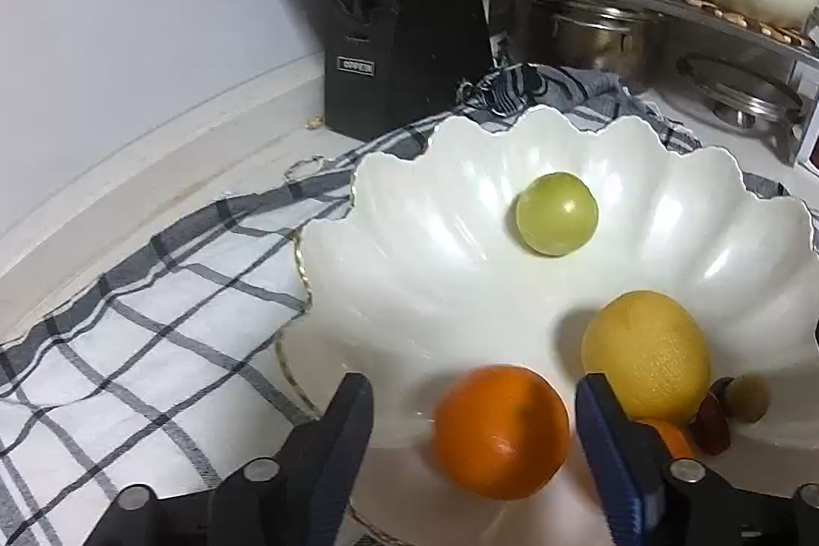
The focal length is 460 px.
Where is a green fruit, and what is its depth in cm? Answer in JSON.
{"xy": [555, 211], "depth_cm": 25.3}
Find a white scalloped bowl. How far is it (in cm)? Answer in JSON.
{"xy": [427, 288], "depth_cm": 24.9}
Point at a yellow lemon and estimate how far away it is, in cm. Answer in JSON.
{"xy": [651, 349], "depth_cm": 17.2}
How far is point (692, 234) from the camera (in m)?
0.28
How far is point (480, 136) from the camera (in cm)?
27.6
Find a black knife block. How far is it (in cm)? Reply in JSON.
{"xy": [394, 69], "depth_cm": 33.7}
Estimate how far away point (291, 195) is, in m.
0.31
